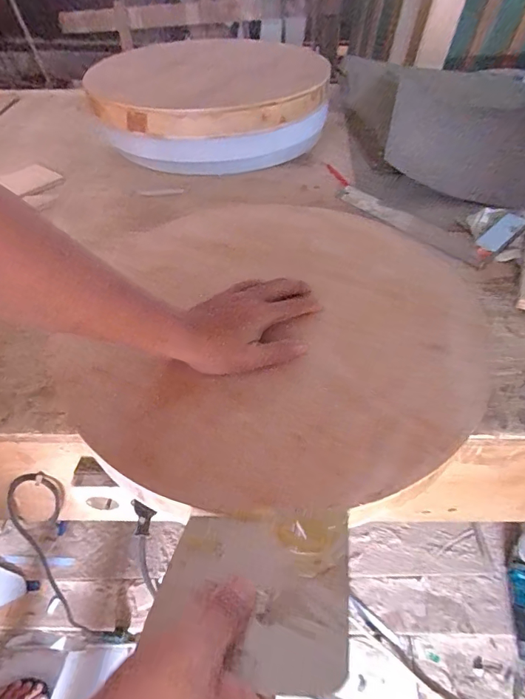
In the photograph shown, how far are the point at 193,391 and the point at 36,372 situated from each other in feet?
0.717

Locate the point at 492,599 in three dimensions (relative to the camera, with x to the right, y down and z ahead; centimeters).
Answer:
(54.2, 59.1, 101.1)

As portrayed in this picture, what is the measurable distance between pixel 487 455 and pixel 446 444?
12.9 cm

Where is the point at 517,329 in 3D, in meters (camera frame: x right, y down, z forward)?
(0.319, -0.025, 0.536)

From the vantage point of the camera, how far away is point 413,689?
3.022 ft

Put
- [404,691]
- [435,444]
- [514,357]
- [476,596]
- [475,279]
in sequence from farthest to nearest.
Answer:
[476,596] > [404,691] > [475,279] > [514,357] > [435,444]

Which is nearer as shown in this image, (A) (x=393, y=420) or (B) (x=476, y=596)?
(A) (x=393, y=420)

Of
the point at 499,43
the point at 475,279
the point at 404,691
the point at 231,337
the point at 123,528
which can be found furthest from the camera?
the point at 499,43

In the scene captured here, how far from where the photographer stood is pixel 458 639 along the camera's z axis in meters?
0.972

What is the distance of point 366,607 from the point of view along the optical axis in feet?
3.324

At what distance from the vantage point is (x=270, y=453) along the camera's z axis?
0.394m

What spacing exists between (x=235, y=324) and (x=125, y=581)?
0.918 metres

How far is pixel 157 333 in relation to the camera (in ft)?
1.427

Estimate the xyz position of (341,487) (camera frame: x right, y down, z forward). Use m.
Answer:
(0.067, 0.117, 0.364)

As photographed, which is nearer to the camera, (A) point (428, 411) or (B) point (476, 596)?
(A) point (428, 411)

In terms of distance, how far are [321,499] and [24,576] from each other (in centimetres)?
105.9

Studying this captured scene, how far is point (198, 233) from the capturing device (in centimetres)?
63.4

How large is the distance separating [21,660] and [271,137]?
4.032ft

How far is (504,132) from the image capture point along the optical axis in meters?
1.177

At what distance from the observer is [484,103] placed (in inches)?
43.94

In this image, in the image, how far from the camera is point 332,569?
278 mm

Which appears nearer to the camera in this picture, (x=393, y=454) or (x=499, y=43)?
(x=393, y=454)

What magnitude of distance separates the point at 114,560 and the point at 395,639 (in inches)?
27.82
